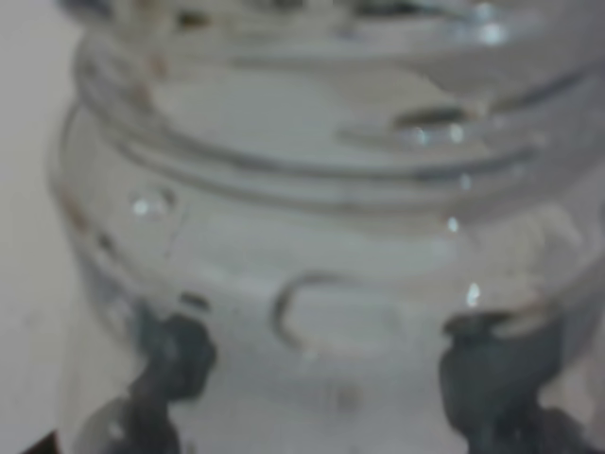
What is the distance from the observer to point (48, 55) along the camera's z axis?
0.263m

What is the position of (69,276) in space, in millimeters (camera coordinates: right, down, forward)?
(-90, 19, 222)

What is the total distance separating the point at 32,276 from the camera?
0.718ft

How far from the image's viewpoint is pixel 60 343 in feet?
0.694

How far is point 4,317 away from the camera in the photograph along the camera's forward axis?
21.0 cm

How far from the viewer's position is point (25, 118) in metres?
0.245

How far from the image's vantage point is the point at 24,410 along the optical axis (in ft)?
0.651

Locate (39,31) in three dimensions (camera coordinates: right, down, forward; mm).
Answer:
(-121, -90, 266)

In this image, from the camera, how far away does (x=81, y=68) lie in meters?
0.262

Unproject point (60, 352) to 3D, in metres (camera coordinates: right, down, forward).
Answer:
(-0.088, 0.045, 0.210)

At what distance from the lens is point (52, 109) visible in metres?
0.251

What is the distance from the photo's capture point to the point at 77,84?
259 millimetres
